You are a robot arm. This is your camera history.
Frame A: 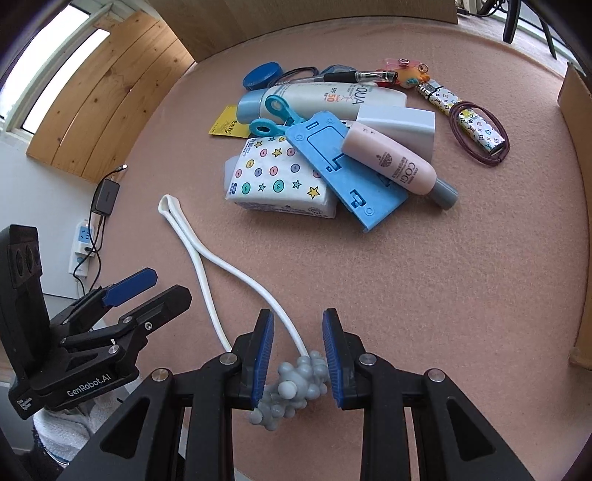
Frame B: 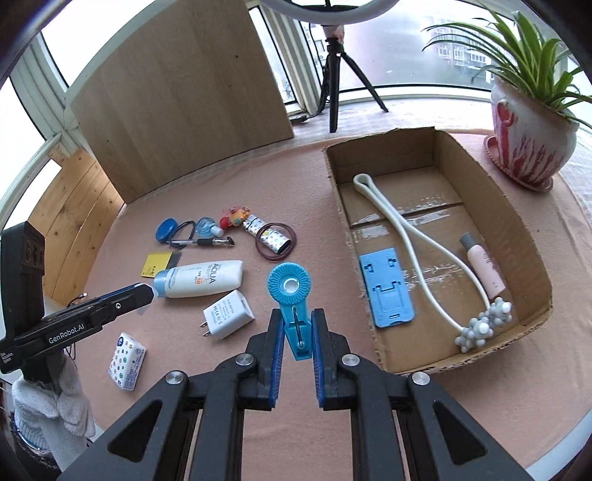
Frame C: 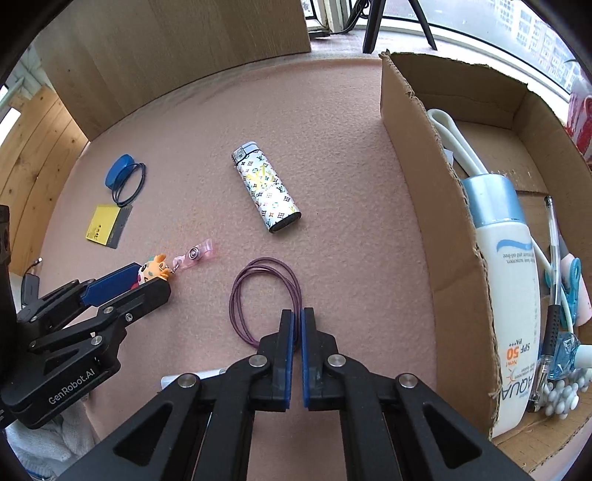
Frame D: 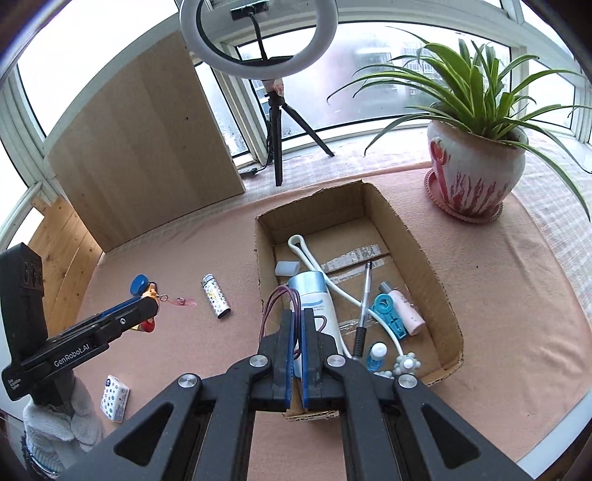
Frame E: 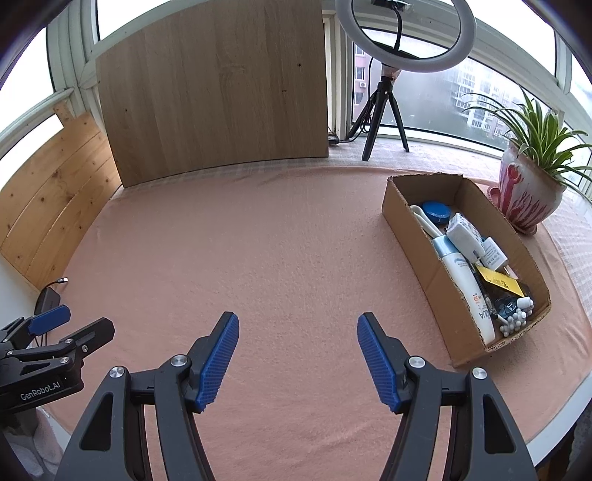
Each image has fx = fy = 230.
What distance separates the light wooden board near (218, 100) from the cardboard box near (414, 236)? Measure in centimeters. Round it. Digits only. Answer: 44
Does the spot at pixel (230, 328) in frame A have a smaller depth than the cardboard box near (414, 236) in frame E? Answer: yes
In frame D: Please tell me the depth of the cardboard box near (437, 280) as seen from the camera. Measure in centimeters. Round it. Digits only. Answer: 19
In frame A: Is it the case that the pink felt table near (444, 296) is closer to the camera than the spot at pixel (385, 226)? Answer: yes
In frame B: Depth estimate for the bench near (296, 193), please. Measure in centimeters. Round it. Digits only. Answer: 32
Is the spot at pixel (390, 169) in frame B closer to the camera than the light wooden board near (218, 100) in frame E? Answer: yes
